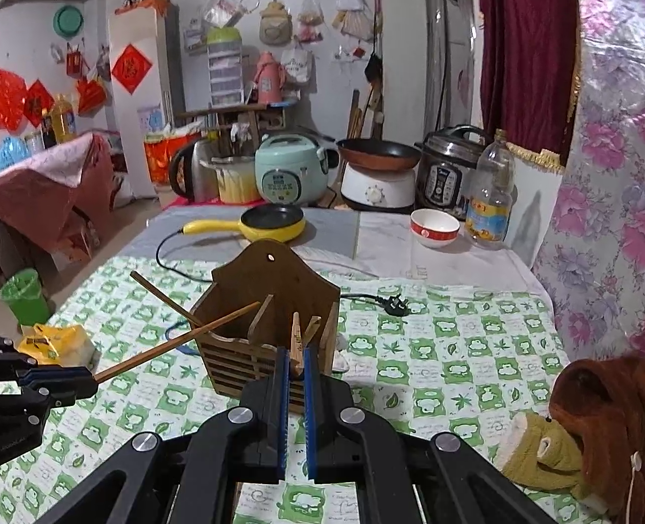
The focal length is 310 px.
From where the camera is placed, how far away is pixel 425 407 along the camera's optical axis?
1.099 ft

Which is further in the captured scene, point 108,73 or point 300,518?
point 108,73

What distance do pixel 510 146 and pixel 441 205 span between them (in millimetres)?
326

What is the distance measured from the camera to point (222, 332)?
0.340 m

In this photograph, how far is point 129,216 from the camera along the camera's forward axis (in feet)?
6.838

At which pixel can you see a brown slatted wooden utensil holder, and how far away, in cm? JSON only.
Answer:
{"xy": [247, 353], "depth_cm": 28.8}

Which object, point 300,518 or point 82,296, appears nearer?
point 300,518

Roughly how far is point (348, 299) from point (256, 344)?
256 millimetres

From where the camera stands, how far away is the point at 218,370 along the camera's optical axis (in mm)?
321

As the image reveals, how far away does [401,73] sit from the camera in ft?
5.876

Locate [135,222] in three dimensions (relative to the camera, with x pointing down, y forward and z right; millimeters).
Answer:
(-311, 1976, -1389)

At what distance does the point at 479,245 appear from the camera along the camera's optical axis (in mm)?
696

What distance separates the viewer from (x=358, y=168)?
834 mm

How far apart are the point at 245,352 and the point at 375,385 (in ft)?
0.590

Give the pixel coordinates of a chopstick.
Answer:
(295,340)

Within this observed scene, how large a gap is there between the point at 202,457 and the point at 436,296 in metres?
0.518

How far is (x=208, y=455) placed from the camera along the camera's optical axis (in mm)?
58

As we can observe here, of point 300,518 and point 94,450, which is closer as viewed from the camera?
point 300,518

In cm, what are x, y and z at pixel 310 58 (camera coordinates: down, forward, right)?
(-151.0, 191.1, -5.8)
